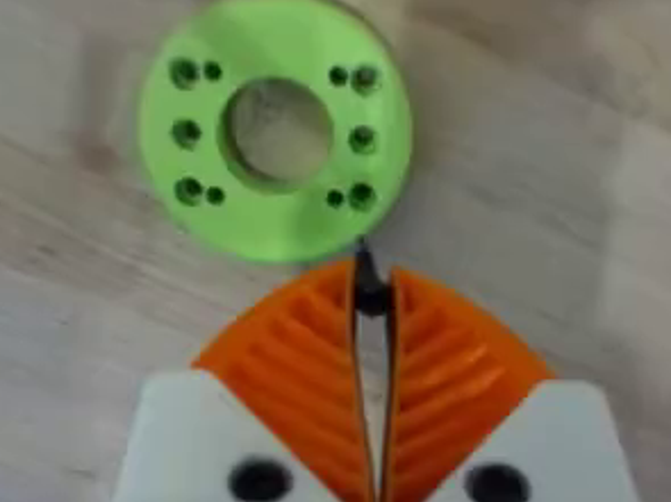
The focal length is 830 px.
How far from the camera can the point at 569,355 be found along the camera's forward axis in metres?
0.319

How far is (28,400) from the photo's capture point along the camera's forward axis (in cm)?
32.9

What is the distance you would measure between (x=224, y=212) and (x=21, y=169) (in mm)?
77

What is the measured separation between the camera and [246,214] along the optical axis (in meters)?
0.282

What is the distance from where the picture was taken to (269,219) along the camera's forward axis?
0.926 ft

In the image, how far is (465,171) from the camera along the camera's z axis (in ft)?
0.971

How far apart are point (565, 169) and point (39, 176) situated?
0.187m

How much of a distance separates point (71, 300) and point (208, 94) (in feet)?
0.333

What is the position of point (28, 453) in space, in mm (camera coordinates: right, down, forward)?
(-123, 82, 336)

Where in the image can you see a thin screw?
(365, 289)

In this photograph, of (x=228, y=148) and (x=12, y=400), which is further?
(x=12, y=400)

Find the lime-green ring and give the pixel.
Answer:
(278, 128)

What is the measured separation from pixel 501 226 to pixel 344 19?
95 millimetres

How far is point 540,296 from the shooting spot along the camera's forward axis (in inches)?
12.24

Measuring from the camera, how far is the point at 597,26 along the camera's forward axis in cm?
27.8

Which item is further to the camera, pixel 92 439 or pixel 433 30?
pixel 92 439

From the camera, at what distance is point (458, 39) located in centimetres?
28.1

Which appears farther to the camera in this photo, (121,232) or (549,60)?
(121,232)

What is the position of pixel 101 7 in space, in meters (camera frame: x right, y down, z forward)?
(-0.077, -0.081, 0.279)
